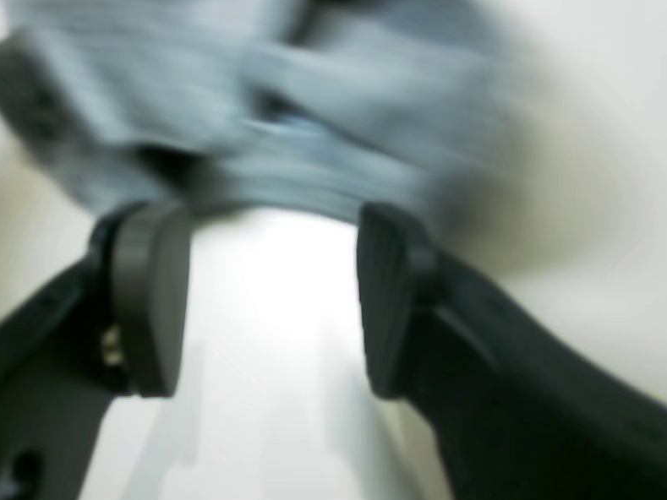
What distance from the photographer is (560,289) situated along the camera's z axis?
12.8 cm

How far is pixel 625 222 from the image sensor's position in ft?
0.414

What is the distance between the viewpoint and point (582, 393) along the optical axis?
0.061 meters

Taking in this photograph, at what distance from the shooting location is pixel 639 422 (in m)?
0.056

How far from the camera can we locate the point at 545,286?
130mm

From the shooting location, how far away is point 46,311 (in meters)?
0.070
